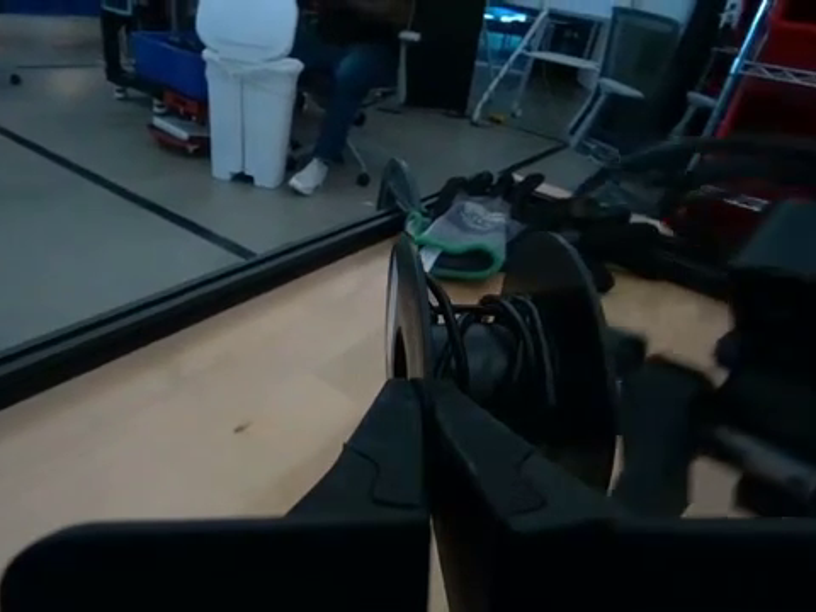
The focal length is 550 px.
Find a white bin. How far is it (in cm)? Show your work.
Pixel: (250, 87)
Opposite edges: (241, 171), (253, 63)
Size in the image = sqrt((253 - 241)^2 + (171 - 63)^2) = 109 px
True size ≈ 52.9 cm
Distance = focal length * true size / size in the image = 550 * 52.9 / 109 = 266.9 cm
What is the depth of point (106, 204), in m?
2.320
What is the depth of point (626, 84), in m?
2.843
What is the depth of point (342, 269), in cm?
43.9
